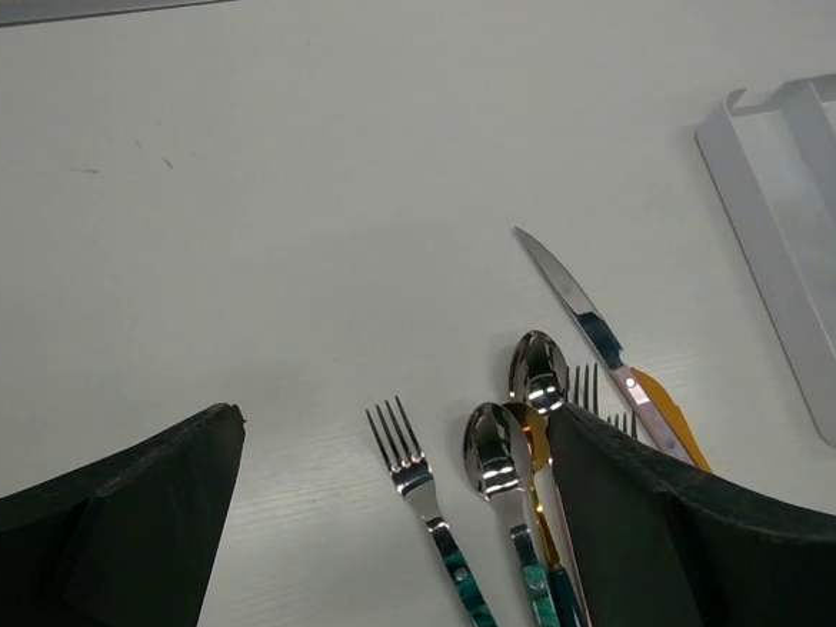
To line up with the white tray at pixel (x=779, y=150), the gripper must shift right.
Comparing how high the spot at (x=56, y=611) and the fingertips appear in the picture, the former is lower.
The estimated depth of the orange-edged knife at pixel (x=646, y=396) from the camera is 0.37 m.
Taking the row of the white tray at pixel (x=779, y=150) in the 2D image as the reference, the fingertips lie below it.
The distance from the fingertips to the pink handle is 0.27 m.
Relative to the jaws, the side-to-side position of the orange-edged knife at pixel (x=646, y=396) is 0.16 m right.
